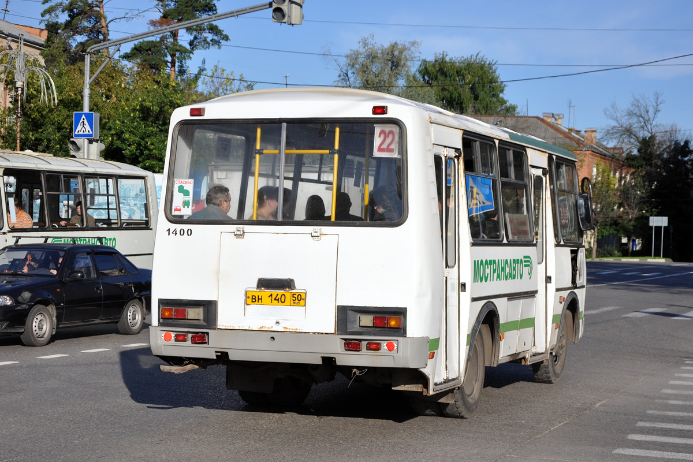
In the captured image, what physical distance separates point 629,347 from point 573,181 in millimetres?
4932

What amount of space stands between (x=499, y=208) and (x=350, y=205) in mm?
2288

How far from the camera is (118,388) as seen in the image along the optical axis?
9.79m

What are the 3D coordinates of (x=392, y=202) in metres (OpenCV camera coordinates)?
(0.36, -0.22, 7.13)

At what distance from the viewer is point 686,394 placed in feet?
35.0

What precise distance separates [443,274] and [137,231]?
617 inches

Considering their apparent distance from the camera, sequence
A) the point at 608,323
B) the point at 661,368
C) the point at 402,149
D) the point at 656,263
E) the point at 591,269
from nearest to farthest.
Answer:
the point at 402,149 < the point at 661,368 < the point at 608,323 < the point at 591,269 < the point at 656,263

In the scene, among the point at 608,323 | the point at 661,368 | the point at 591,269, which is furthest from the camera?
the point at 591,269

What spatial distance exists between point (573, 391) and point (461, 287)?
3531 millimetres

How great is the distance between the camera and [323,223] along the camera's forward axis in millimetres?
7223

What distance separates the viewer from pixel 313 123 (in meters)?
7.41

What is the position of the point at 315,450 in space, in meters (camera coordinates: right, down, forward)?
(-0.24, 1.68, 6.91)

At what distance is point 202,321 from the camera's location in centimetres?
738

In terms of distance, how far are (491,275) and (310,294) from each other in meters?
2.21

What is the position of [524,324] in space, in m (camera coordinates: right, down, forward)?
(1.91, 1.01, 9.68)

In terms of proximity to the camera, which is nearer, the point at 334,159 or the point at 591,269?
the point at 334,159

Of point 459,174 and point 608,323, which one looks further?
point 608,323

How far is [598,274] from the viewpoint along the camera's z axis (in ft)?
140

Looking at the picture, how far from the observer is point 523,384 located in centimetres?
1109

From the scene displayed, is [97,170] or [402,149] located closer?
[402,149]

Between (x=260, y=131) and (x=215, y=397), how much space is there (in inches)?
127

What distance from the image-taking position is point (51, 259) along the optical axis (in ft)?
48.0

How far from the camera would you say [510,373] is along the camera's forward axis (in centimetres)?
1205
